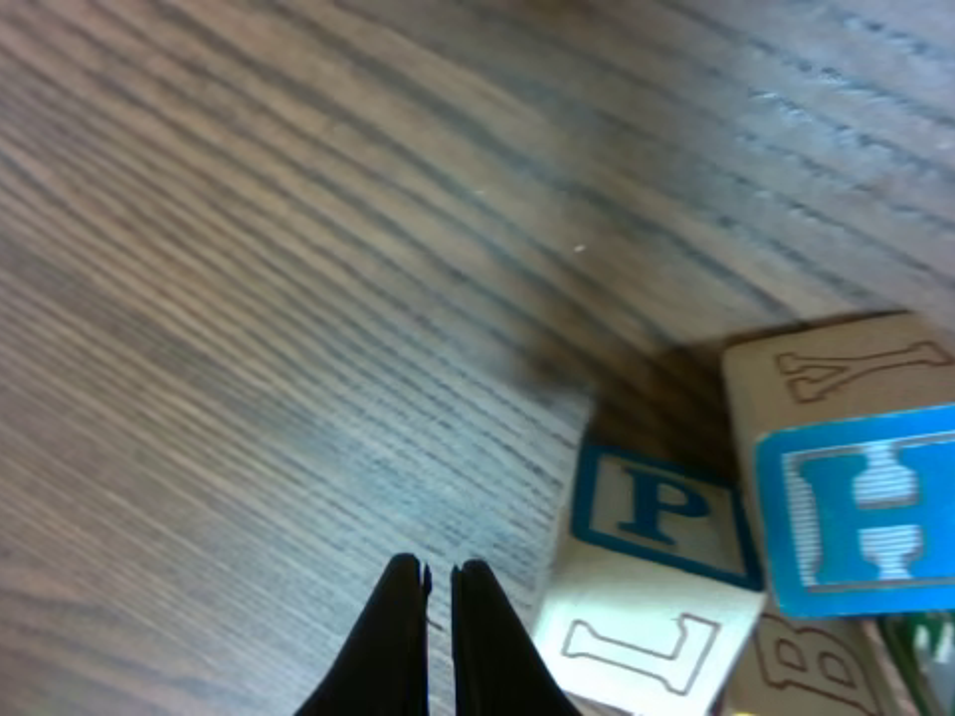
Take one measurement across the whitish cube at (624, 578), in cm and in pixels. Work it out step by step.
True size: about 3.0 cm
Edges: (553, 558), (756, 616)
Size in the image = sqrt((756 - 553)^2 + (616 - 558)^2) = 211 px
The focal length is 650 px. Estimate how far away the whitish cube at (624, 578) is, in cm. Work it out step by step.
Depth = focal length * true size / size in the image = 650 * 3.0 / 211 = 9.2 cm
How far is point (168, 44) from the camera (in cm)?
11.2
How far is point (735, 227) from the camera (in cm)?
10.1
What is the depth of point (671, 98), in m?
0.097
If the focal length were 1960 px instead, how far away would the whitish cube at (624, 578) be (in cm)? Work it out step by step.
Depth = focal length * true size / size in the image = 1960 * 3.0 / 211 = 27.9 cm
